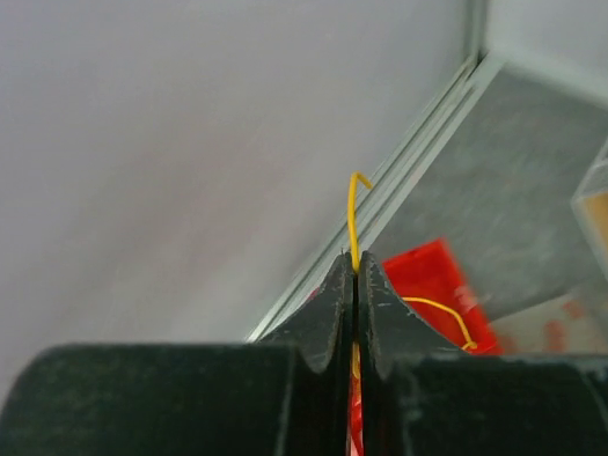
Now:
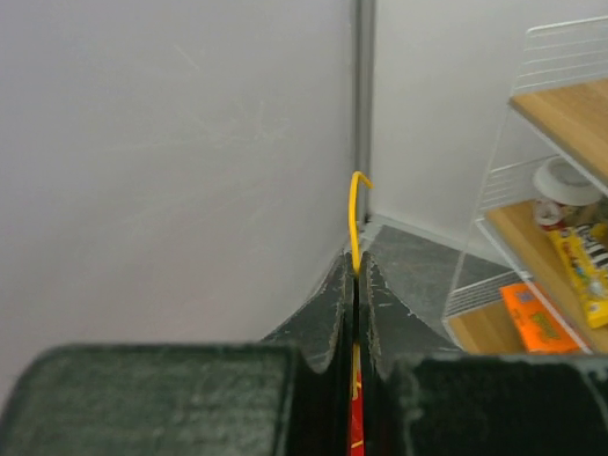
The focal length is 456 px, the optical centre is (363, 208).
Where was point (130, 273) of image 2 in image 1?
[132, 121]
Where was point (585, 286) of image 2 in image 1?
out of view
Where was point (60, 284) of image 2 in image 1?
[10, 134]
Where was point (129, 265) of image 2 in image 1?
[126, 110]
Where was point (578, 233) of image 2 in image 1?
out of view
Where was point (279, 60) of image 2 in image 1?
out of view
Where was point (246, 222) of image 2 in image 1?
[309, 55]
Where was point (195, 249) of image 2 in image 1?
[233, 90]
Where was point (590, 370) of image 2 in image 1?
on the gripper
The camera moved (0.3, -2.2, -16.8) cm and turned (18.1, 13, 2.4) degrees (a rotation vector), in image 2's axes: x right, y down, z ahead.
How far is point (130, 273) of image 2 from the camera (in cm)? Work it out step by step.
Same point in image 1: (132, 121)
Lens distortion: small
With the camera's turn undone = (132, 121) rotated by (-18.1, -13, -2.4) degrees = (-17, 278)
Parallax in x = -17 - 130 = -147 px
Pixels from centre = -17 - 363 = -380 px
Depth = (focal length · move right - pixels from centre · move ahead) / parallax = (456 · 0.3 - (-380) · (-16.8)) / (-147) = (136.8 - 6384) / (-147) = -6247.2 / (-147) = 42.5 cm
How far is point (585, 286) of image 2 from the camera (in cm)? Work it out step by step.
Same point in image 1: out of view, so can't triangulate
Depth by eye ≈ 46.6 cm
